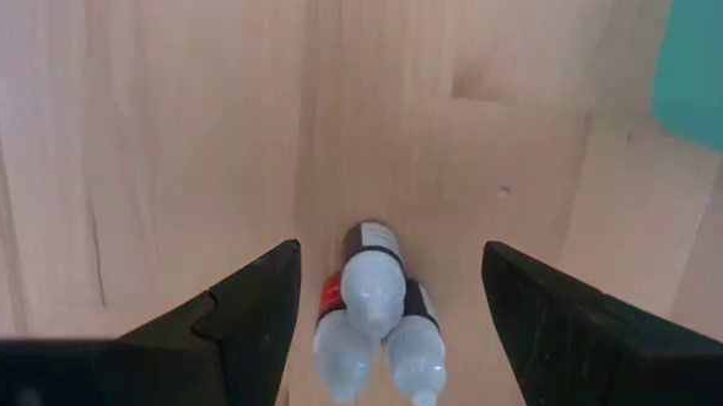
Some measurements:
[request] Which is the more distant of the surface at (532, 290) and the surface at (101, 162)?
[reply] I think the surface at (101, 162).
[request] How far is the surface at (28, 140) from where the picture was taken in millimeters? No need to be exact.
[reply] I'd say 119 mm.
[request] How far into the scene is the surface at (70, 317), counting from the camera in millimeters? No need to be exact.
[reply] I'd say 137 mm.
